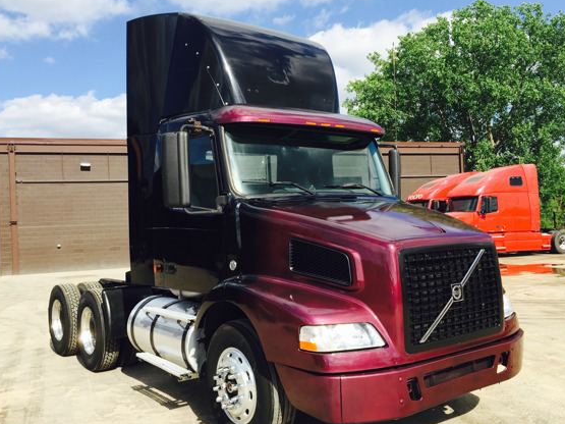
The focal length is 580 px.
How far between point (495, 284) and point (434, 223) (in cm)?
66

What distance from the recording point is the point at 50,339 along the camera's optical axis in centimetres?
887

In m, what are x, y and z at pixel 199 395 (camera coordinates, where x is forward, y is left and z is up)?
(5.82, 0.85, -1.87)

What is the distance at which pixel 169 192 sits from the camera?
15.5ft

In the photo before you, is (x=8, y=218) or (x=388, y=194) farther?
(x=8, y=218)

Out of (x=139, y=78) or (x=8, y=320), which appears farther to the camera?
(x=8, y=320)

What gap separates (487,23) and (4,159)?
2905cm

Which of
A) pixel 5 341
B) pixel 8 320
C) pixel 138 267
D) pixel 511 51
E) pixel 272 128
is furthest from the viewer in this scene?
pixel 511 51

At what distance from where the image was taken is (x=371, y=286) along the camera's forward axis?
12.8 ft

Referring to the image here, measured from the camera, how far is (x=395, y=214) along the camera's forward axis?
458 centimetres

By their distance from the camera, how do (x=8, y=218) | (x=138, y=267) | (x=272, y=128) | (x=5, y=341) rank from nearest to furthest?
(x=272, y=128)
(x=138, y=267)
(x=5, y=341)
(x=8, y=218)

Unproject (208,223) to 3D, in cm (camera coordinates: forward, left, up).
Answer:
(516, 67, -11)

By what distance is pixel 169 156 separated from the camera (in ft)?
15.4

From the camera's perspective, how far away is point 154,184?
20.1 ft

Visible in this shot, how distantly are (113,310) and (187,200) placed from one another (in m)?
2.51

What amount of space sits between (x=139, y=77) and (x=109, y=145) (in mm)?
18110

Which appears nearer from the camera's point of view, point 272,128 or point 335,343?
point 335,343

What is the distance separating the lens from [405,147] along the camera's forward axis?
28.1 m

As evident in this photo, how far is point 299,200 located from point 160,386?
283 centimetres

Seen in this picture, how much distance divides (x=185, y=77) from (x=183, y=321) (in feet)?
8.10

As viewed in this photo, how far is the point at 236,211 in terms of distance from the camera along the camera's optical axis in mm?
4786

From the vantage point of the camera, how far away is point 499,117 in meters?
38.4

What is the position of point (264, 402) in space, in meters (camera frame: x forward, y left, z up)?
(4.11, 0.13, -1.36)
